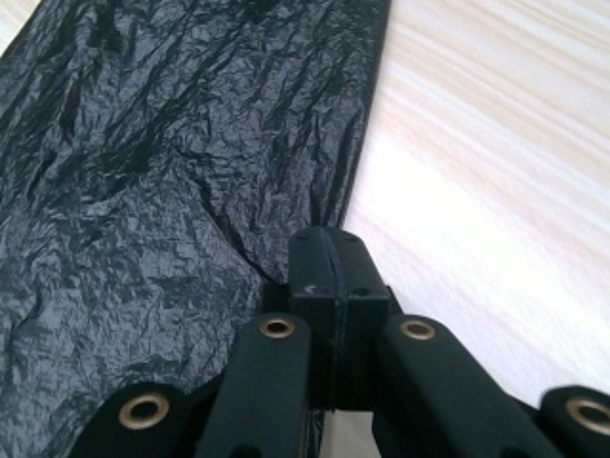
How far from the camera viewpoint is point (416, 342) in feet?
0.22

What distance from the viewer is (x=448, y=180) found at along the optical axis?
133 millimetres

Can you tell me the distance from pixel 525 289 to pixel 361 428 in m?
0.07

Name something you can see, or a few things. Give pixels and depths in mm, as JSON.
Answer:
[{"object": "crinkled bag", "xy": [124, 191], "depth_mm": 131}]

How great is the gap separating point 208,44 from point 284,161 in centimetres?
5.8

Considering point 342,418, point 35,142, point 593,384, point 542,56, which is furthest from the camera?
point 542,56

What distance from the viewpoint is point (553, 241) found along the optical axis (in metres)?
0.12

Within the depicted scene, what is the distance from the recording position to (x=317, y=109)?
142mm

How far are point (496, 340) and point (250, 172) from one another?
87mm

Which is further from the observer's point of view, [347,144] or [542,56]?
[542,56]

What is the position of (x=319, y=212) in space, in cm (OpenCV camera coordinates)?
(0.4, -0.4, 10.9)

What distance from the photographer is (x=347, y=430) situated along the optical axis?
0.08m

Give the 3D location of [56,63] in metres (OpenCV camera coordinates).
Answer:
(-0.090, -0.060, 0.143)

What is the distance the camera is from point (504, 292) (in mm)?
118

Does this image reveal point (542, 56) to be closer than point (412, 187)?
No

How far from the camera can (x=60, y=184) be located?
0.13 m

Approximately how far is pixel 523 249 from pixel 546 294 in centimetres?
1.4

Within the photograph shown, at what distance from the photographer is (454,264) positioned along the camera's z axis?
0.397 ft
